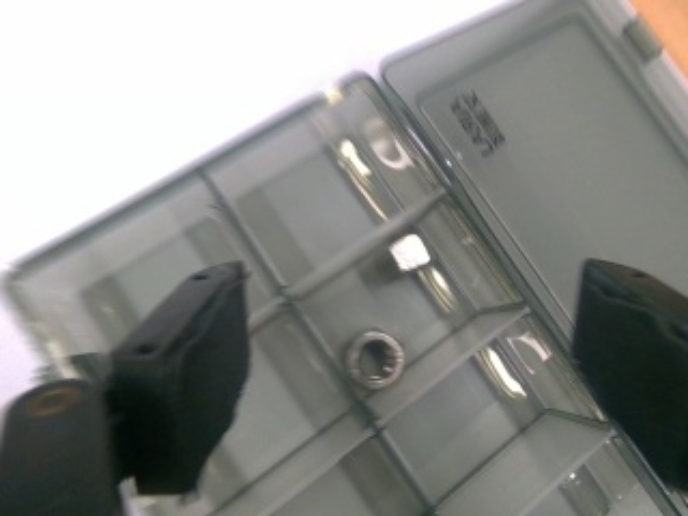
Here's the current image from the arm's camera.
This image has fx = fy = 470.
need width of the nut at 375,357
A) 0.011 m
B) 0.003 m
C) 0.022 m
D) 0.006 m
C)
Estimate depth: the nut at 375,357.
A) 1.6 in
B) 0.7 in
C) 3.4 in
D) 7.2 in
D)
